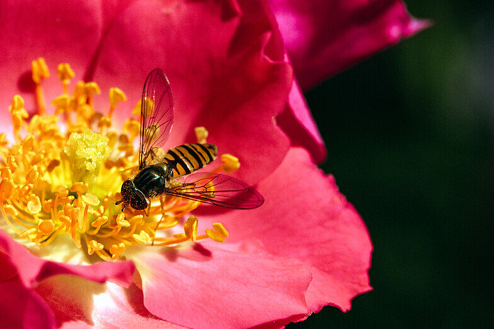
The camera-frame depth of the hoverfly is 97 mm.
